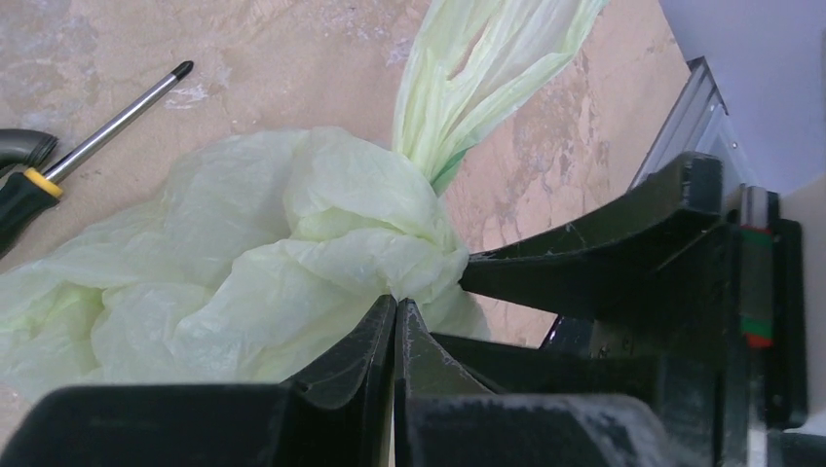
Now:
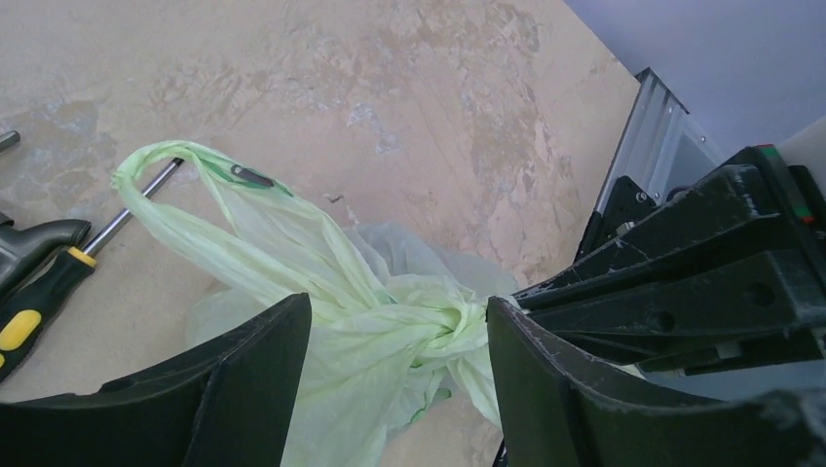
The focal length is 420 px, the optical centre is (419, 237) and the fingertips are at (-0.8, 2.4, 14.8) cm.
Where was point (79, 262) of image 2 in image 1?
[39, 189]
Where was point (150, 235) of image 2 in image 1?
[135, 166]
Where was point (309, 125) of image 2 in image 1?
[343, 55]
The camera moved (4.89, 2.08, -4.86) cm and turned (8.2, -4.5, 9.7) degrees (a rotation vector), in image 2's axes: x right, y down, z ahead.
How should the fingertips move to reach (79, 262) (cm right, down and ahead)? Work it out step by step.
In image 1: (39, 189)
Lens distortion: small
Corrected for the turn = (39, 189) rotated by (-8.2, 4.5, -9.7) degrees = (96, 308)
Shift in y = 308 - 262 = 46 px
Pixels from centre = 308 - 237 = 71 px
Depth = (focal length * move down - pixels from centre * move ahead) / shift = (420 * 2.08 - 71 * (-4.86)) / 46 = (873.6 - (-345.06)) / 46 = 1218.66 / 46 = 26.5 cm
Right of the camera ≈ -21.8 cm
Down from the camera ≈ 1.6 cm
From the fingertips = (right, down, depth) - fingertips = (-21.8, 1.6, 26.5) - (-0.8, 2.4, 14.8) = (-21.0, -0.8, 11.7) cm
Between the fingers? no
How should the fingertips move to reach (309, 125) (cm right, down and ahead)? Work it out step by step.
In image 1: (343, 55)
Lens distortion: small
Corrected for the turn = (343, 55) rotated by (-8.2, 4.5, -9.7) degrees = (356, 136)
Shift in x = 356 - 309 = 47 px
Pixels from centre = 356 - 419 = -63 px
Depth = (focal length * move right - pixels from centre * move ahead) / shift = (420 * 4.89 - (-63) * (-4.86)) / 47 = (2053.8 - 306.18) / 47 = 1747.62 / 47 = 37.2 cm
Right of the camera = (x - centre x) * depth / focal length = (309 - 419) * 37.2 / 420 = -9.7 cm
Down from the camera = (y - centre y) * depth / focal length = (125 - 237) * 37.2 / 420 = -9.9 cm
From the fingertips = (right, down, depth) - fingertips = (-9.7, -9.9, 37.2) - (-0.8, 2.4, 14.8) = (-8.9, -12.3, 22.4) cm
Between the fingers? no
